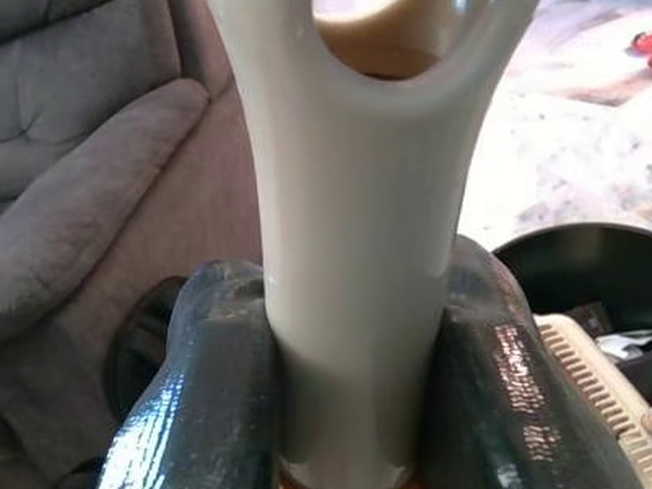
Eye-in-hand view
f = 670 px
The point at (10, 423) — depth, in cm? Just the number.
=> 98.7
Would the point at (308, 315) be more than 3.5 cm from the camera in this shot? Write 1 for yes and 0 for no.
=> 1
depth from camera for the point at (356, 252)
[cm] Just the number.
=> 6.7
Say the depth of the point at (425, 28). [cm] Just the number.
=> 6.4
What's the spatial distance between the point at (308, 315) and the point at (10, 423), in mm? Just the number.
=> 1069
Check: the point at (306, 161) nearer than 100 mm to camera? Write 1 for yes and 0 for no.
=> 1
